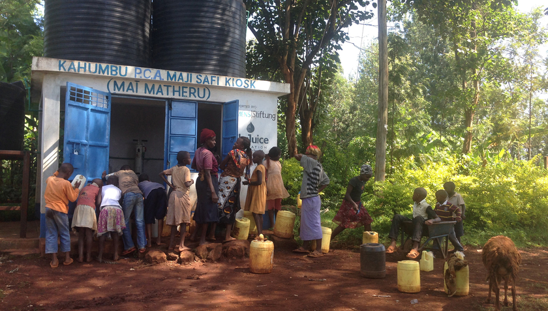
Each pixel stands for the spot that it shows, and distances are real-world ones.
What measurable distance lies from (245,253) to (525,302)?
384 cm

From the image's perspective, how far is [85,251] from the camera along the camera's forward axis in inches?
249

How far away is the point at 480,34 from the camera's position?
43.9 feet

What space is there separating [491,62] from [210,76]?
373 inches

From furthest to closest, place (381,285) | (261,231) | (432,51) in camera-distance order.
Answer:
(432,51) → (261,231) → (381,285)

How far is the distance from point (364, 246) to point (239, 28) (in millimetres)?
5970

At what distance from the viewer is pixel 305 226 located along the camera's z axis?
6668mm

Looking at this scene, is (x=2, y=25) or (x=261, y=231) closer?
(x=261, y=231)

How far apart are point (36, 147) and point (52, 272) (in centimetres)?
805

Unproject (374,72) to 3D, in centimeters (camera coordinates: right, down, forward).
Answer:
(642, -532, 2634)

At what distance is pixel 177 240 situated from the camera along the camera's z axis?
7.02 metres

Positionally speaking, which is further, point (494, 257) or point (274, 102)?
point (274, 102)

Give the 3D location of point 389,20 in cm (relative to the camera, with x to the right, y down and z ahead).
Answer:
(503, -586, 1797)

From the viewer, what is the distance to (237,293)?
15.9 ft

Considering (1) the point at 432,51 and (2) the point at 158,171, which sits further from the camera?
(1) the point at 432,51

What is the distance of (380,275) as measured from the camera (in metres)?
5.48

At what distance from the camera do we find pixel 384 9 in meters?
8.84

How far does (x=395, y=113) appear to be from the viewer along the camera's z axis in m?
14.2

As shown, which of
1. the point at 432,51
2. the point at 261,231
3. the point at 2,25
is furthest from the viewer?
the point at 432,51

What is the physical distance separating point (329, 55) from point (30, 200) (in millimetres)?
9613

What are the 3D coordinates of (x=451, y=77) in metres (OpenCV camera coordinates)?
(10.02, -4.39, 23.41)

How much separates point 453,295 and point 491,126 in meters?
17.8

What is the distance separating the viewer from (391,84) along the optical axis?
615 inches
